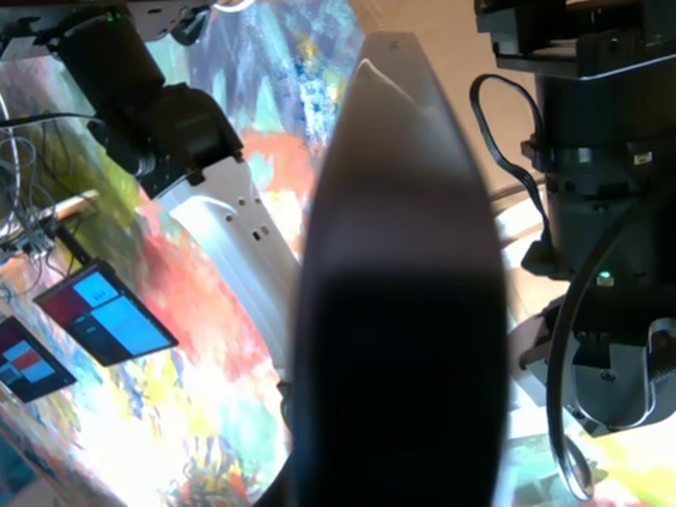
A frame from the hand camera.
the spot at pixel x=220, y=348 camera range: 1580 millimeters
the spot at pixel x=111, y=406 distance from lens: 2195 millimeters
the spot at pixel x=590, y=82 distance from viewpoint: 175 millimeters
